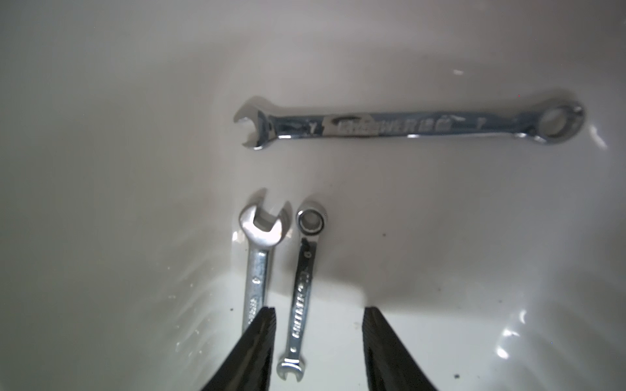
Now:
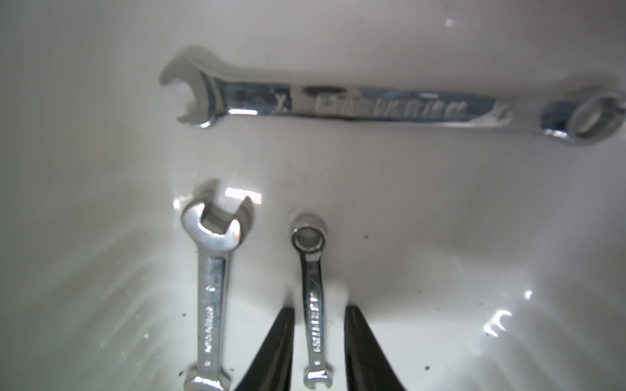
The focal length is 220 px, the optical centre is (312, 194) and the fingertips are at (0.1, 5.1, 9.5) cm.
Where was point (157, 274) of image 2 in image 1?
[214, 268]
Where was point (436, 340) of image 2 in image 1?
[463, 339]
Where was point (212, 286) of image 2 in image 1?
[257, 278]
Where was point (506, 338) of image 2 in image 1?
[532, 338]
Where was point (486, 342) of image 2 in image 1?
[512, 343]
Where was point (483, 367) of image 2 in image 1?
[513, 371]
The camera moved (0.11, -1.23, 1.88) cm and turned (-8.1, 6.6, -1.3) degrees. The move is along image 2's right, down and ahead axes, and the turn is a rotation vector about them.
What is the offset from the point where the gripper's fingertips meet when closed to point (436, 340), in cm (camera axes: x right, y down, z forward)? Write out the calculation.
Same point in image 1: (463, 339)
Lens distortion: small
Without the rotation = (463, 339) rotated by (8.1, -6.6, 1.3) degrees = (416, 293)
Disparity in y = 293 - 340 = -47 px
Pixels from centre = 293 - 194 = 99 px
Depth = (focal length * move down - pixels from centre * move ahead) / disparity = (220 * (-1.23) - 99 * 1.88) / (-47) = (-270.6 - 186.12) / (-47) = -456.72 / (-47) = 9.7 cm
Right of the camera: about 5.5 cm
Down from the camera: about 6.0 cm
Offset = (right, down, depth) - fingertips = (5.5, 6.0, 9.7) - (0.1, 5.1, 9.5) = (5.4, 0.9, 0.2) cm
Between the fingers? no
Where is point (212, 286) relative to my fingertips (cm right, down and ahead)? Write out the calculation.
Same point in image 1: (257, 278)
Lens distortion: small
Without the rotation = (257, 278) rotated by (8.1, -6.6, 1.3) degrees = (231, 245)
Disparity in y = 245 - 286 = -41 px
Pixels from centre = 245 - 194 = 51 px
Depth = (focal length * move down - pixels from centre * move ahead) / disparity = (220 * (-1.23) - 51 * 1.88) / (-41) = (-270.6 - 95.88) / (-41) = -366.48 / (-41) = 8.9 cm
Right of the camera: about -4.1 cm
Down from the camera: about 3.5 cm
Offset = (right, down, depth) - fingertips = (-4.1, 3.5, 8.9) - (0.1, 5.1, 9.5) = (-4.2, -1.6, -0.6) cm
Between the fingers? maybe
